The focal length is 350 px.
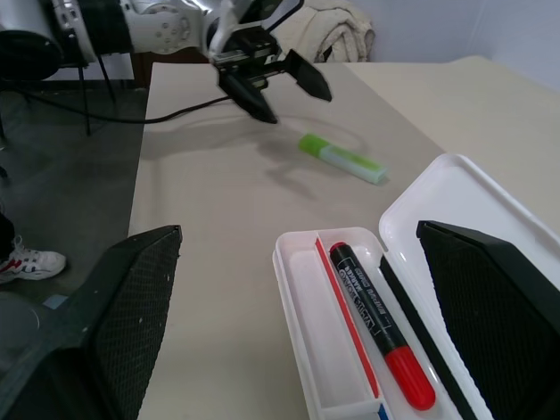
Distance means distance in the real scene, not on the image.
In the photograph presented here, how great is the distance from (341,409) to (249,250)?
14.6cm

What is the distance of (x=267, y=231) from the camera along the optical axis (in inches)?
12.61

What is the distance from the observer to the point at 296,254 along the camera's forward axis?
290 mm

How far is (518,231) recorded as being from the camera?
8.10 inches

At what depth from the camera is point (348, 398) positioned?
0.207m

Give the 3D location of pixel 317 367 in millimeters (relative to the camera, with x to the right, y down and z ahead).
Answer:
(24, 99, 220)

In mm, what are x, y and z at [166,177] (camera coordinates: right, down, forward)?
(-121, -35, 371)

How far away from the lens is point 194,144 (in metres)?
0.424

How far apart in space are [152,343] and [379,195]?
1.070 ft

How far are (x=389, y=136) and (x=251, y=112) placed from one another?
225 mm

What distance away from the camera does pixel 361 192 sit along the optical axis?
37.4 cm

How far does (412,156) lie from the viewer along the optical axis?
0.436 m

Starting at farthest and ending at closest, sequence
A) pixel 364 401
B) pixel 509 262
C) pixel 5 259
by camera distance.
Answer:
pixel 5 259, pixel 364 401, pixel 509 262

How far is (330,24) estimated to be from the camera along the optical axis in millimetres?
1191

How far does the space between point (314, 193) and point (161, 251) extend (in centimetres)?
29.1

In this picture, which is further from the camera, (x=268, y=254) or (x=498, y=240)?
(x=268, y=254)

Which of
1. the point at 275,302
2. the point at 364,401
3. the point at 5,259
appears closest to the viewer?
the point at 364,401

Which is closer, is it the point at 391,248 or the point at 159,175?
the point at 391,248

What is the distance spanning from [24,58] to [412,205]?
1.134ft

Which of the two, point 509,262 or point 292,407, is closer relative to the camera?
point 509,262

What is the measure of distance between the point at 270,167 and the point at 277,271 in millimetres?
160

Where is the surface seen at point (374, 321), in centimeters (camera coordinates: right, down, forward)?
(6.2, 7.3, 23.3)

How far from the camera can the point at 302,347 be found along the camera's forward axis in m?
0.217
